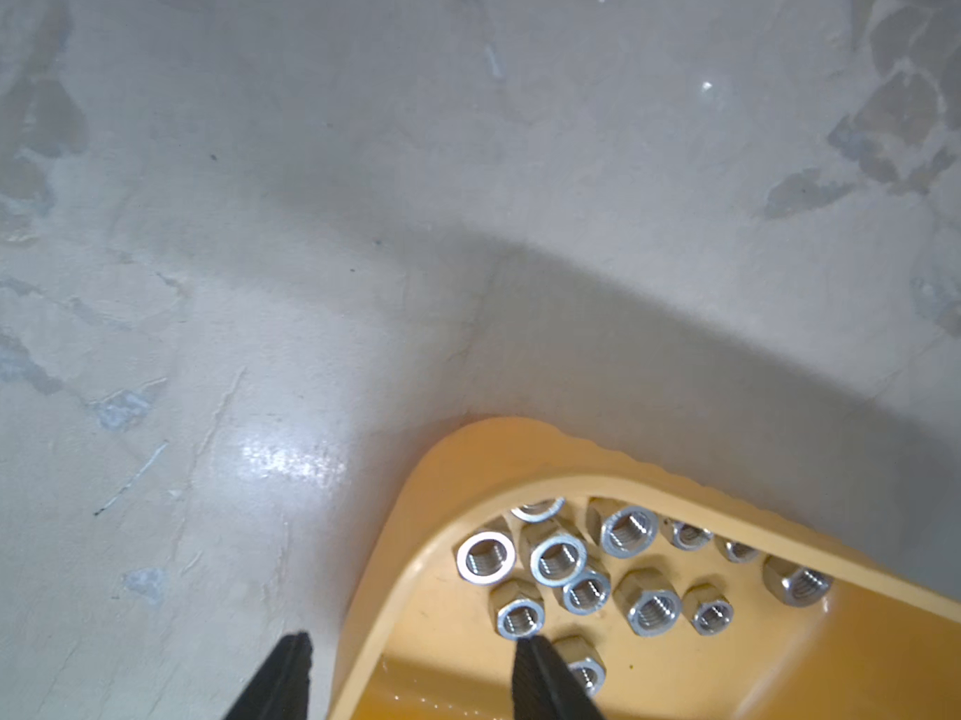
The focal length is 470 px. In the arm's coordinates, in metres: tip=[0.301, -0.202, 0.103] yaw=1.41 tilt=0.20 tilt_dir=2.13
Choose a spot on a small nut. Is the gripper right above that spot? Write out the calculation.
Small nut: at (646, 598)
Going straight down, the gripper lands at: (404, 572)
Gap right in the image ≈ 0.106 m
Gap up in the image ≈ -0.062 m
Image right, in the arm's axes = (cos(yaw), sin(yaw)) = (cos(1.41), sin(1.41)) = (0.160, 0.987)
Image up, in the arm's axes = (-sin(yaw), cos(yaw)) = (-0.987, 0.160)
Move = gap right * image right + gap up * image up = 0.106 * (0.160, 0.987) + (-0.062) * (-0.987, 0.160) = (0.078, 0.095) m
New position = tip + move = (0.301, -0.202) + (0.078, 0.095) = (0.379, -0.107) m
Distance to move = sqrt(0.078^2 + 0.095^2) = 0.123 m
Lined up (within 0.02 m)? 0.123 >= 0.02, so no
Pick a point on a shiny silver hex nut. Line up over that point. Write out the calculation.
Shiny silver hex nut: at (707, 609)
Going straight down, the gripper lands at: (404, 572)
Gap right in the image ≈ 0.144 m
Gap up in the image ≈ -0.079 m
Image right, in the arm's axes = (cos(yaw), sin(yaw)) = (cos(1.41), sin(1.41)) = (0.160, 0.987)
Image up, in the arm's axes = (-sin(yaw), cos(yaw)) = (-0.987, 0.160)
Move = gap right * image right + gap up * image up = 0.144 * (0.160, 0.987) + (-0.079) * (-0.987, 0.160) = (0.101, 0.129) m
New position = tip + move = (0.301, -0.202) + (0.101, 0.129) = (0.402, -0.073) m
Distance to move = sqrt(0.101^2 + 0.129^2) = 0.164 m
Already lined up (within 0.02 m)? 0.164 >= 0.02, so no
